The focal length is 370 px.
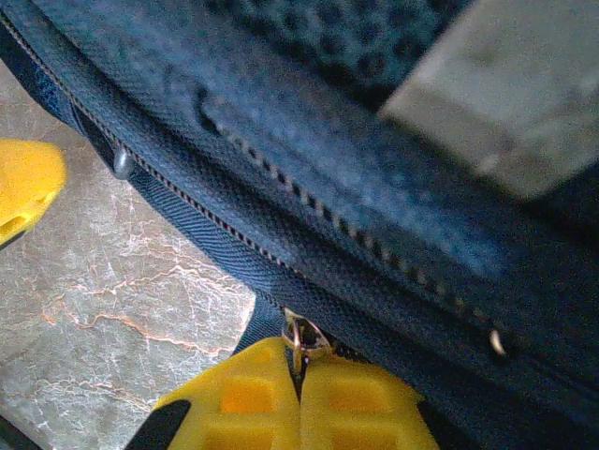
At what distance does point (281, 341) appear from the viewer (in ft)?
0.278

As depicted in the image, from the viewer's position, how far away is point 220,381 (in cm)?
7.0

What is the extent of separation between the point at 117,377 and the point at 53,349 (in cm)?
5.7

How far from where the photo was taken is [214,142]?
63mm

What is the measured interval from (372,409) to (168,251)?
0.131 m

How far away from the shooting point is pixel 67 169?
19.7 centimetres

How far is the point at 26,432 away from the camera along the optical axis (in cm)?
24.5

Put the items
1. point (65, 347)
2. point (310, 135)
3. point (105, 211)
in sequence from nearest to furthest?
point (310, 135) < point (105, 211) < point (65, 347)

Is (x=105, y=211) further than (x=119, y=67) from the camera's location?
Yes

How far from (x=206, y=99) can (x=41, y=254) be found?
21.2cm

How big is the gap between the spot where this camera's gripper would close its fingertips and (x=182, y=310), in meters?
0.096

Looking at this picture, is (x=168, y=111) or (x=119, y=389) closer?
(x=168, y=111)

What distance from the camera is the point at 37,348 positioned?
228mm

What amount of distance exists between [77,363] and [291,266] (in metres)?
0.210

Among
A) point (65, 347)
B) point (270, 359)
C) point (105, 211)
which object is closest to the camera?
point (270, 359)

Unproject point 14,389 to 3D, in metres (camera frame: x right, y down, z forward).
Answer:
(-0.196, 0.113, 0.246)

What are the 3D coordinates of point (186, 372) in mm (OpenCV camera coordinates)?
(-56, 72, 174)

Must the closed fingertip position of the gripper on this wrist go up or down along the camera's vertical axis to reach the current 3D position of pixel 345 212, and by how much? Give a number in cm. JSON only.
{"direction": "up", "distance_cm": 3.7}

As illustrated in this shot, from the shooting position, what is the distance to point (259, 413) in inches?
2.36

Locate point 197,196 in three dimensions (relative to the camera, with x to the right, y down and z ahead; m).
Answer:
(-0.019, -0.005, 0.067)

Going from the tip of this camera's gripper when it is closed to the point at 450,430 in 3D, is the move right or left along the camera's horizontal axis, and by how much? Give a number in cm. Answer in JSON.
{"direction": "right", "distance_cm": 2.2}

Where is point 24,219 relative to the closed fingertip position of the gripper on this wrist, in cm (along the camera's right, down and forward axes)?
(-11.1, -3.6, 5.0)

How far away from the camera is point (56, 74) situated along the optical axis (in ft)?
0.236

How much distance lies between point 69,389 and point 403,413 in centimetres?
23.4

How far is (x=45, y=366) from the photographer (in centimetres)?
22.7

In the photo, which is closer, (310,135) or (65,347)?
(310,135)
